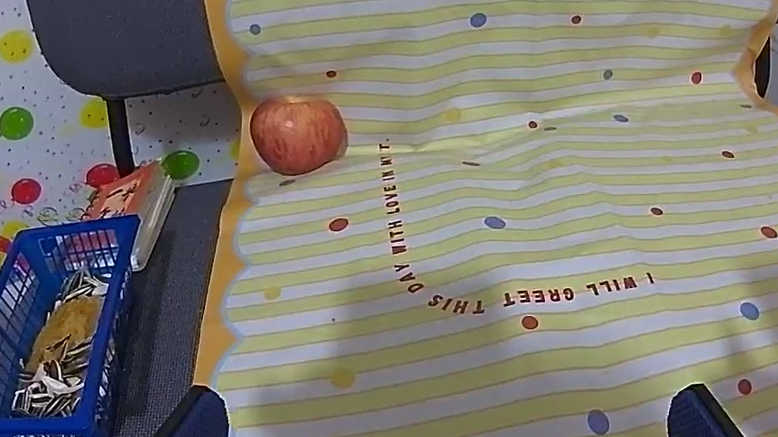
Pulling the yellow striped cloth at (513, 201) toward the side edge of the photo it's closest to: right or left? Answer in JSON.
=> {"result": "right"}
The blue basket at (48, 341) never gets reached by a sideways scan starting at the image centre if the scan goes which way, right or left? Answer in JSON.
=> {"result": "right"}
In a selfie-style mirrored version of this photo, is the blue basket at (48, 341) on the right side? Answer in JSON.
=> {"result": "yes"}
